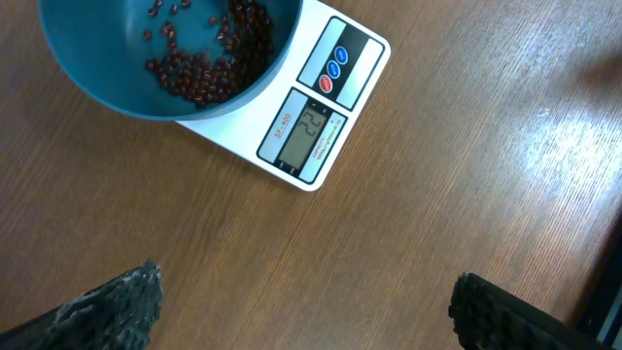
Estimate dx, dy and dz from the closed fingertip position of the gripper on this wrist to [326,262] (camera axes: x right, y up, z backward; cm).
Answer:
(1.4, -4.5, -18.9)

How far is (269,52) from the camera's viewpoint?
0.838 ft

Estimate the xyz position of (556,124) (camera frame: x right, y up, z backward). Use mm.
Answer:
(227, 47, -290)

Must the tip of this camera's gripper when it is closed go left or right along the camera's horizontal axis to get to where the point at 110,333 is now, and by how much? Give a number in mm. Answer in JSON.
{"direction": "left", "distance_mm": 46}

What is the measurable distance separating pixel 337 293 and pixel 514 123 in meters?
0.225

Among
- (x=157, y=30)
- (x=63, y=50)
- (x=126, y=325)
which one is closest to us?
(x=126, y=325)

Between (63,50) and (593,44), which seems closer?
(63,50)

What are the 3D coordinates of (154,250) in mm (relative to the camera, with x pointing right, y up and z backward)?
(-145, -68, -288)

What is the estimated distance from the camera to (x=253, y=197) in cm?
28.9

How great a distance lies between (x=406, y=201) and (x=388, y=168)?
0.034 m

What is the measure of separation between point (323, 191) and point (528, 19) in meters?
0.254

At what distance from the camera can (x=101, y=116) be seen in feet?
0.974

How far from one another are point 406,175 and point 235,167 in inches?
6.19

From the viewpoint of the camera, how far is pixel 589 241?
0.928 feet

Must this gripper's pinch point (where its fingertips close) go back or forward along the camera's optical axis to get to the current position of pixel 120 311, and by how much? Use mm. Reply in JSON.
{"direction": "back", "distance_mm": 20}

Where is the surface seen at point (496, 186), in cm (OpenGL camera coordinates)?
(16.8, -1.0, -28.7)

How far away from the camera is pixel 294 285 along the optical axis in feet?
0.931

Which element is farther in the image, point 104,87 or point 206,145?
point 206,145

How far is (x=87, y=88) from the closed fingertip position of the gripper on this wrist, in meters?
0.189

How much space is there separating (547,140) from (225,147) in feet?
0.958

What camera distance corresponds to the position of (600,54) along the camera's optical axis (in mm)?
293

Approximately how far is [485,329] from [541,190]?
26.3 cm

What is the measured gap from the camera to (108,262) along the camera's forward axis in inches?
11.33

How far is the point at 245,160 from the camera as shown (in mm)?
292

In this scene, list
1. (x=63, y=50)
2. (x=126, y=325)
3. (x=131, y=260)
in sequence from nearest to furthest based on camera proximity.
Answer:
(x=126, y=325) → (x=63, y=50) → (x=131, y=260)

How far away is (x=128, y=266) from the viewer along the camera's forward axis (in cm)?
28.7

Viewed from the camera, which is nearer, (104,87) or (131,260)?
(104,87)
